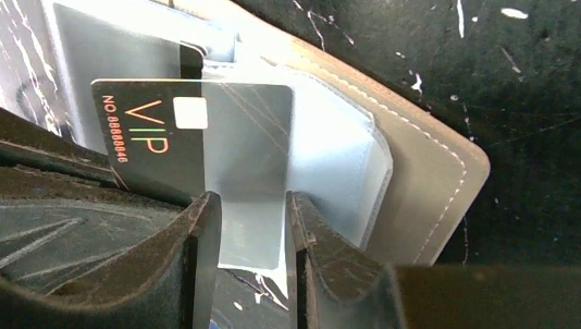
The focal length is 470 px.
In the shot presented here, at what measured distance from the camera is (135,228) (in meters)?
0.153

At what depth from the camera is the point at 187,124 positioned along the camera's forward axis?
140 millimetres

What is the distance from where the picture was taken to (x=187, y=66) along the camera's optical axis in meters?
0.141

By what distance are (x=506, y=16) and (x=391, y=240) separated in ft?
0.230

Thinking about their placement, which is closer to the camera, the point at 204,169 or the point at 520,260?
the point at 520,260

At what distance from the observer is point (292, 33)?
123mm

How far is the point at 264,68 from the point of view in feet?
0.425

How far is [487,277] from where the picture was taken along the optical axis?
0.035 meters

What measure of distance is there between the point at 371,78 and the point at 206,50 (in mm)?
51

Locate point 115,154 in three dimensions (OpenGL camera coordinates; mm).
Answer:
(-55, 3, -147)

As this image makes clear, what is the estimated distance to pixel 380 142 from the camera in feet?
0.392

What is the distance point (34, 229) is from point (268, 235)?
0.075 metres

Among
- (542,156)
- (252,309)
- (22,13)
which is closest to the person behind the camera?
(542,156)

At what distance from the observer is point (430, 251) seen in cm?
12.5

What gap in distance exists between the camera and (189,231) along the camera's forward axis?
0.346 feet

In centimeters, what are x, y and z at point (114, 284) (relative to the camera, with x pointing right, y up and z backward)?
(-2.8, -1.9, -7.4)

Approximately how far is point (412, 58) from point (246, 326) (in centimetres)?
19.4

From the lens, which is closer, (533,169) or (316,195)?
(533,169)

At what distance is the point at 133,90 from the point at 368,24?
70 mm

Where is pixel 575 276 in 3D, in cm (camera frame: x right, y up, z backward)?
(2.1, -0.8, -3.5)

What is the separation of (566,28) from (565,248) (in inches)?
1.82

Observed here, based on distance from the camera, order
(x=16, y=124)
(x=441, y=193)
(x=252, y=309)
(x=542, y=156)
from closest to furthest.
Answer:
(x=542, y=156) → (x=441, y=193) → (x=16, y=124) → (x=252, y=309)

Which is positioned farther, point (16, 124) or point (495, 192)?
point (16, 124)
